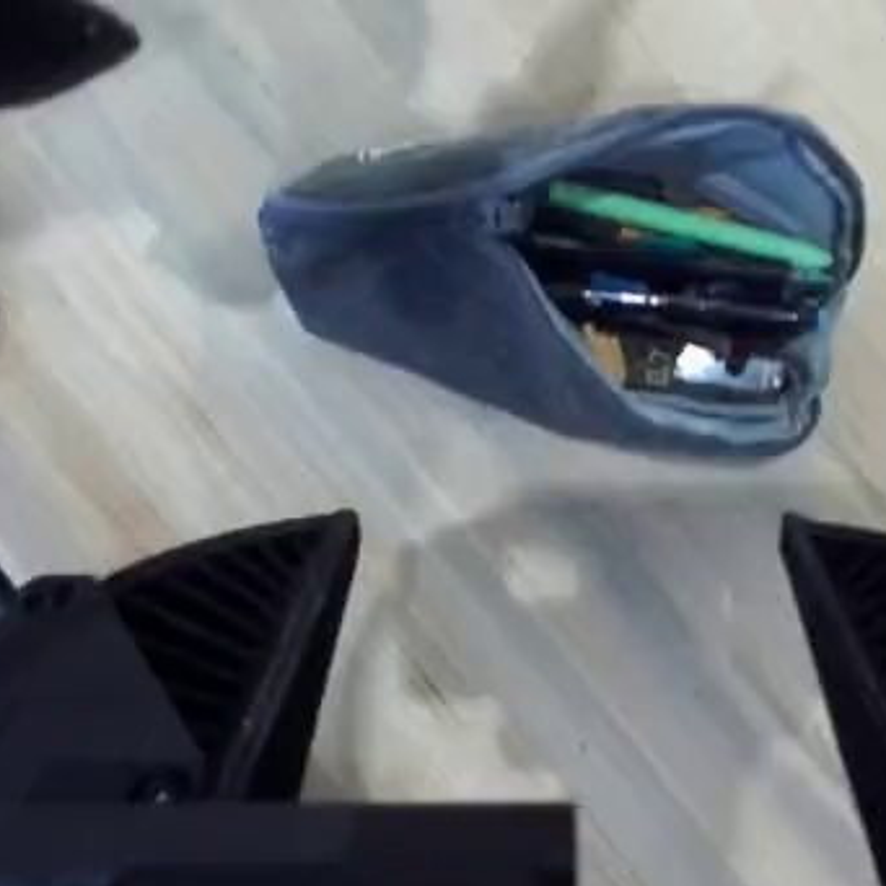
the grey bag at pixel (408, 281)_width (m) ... 0.117
